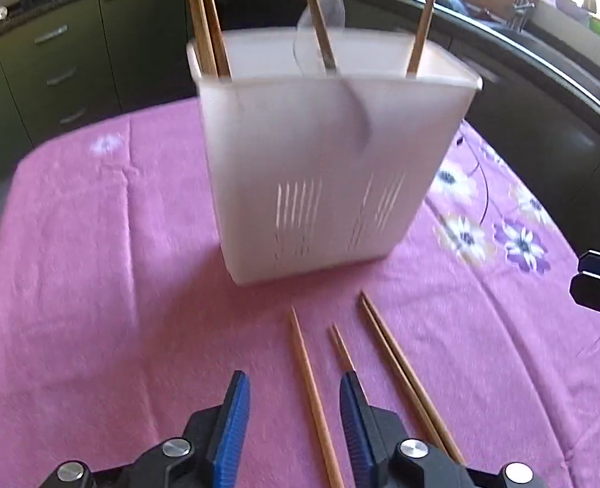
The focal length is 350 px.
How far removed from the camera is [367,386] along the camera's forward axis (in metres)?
0.212

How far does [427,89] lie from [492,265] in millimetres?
201

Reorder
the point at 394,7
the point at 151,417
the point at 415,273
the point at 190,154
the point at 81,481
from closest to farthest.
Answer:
the point at 81,481
the point at 151,417
the point at 415,273
the point at 190,154
the point at 394,7

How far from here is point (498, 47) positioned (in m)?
0.562

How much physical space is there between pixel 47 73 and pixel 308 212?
1.602m

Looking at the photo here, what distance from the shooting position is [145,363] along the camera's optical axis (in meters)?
0.207

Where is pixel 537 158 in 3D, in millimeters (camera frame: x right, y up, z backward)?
(509, 203, -622)

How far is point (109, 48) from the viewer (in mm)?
1257

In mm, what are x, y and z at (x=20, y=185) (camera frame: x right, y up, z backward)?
(-319, 82, -309)

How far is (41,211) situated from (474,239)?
424 mm

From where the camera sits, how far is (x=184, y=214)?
0.290m

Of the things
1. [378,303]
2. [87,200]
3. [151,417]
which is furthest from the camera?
[87,200]

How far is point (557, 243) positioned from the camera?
12.71 inches

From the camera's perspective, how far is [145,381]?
0.200 metres

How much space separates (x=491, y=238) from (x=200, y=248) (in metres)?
0.267

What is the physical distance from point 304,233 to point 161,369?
128 mm

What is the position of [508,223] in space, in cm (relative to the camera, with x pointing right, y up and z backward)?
(21.9, 2.9, -32.8)

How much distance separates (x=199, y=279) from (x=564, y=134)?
722mm

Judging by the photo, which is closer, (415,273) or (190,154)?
(415,273)

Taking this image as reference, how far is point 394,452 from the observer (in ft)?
0.235

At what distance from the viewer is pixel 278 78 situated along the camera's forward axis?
12.7cm

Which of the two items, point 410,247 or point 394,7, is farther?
point 394,7
